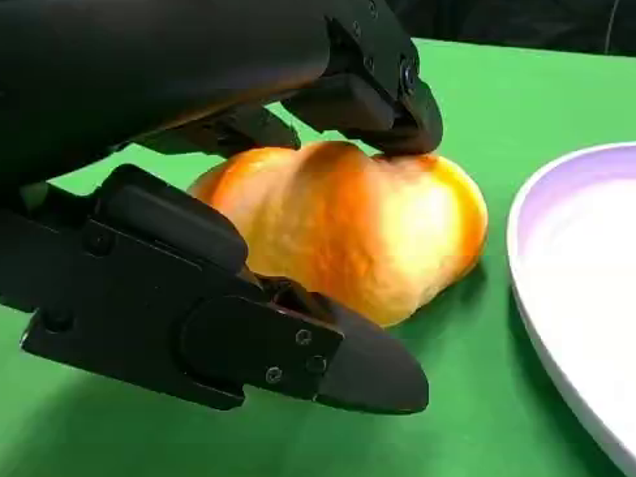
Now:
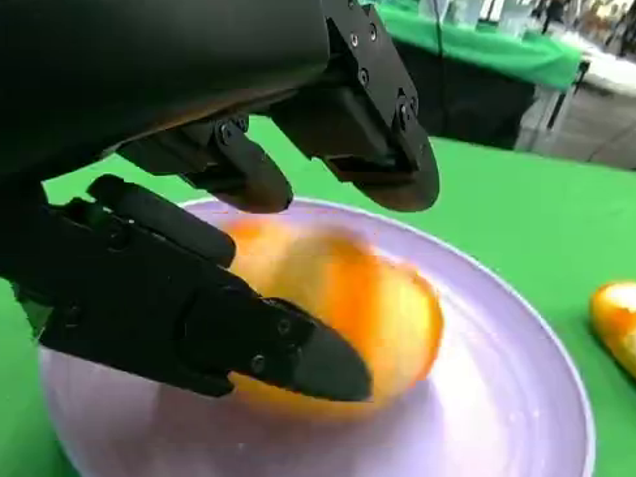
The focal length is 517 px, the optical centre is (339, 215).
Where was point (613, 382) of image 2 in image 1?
out of view
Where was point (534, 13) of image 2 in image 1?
out of view
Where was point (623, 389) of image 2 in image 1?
out of view
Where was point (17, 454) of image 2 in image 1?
[495, 421]
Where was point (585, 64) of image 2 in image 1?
out of view
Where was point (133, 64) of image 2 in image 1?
on the gripper
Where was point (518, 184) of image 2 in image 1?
out of view
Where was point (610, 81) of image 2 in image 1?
out of view
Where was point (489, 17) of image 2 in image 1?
out of view
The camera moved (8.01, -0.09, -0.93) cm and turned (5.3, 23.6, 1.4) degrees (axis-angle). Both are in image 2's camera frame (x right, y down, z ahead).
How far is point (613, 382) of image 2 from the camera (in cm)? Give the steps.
In image 1: out of view, so can't triangulate
Depth by eye: about 23.6 cm
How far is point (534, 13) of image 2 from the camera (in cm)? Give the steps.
In image 1: out of view, so can't triangulate
Depth by eye: about 91.8 cm
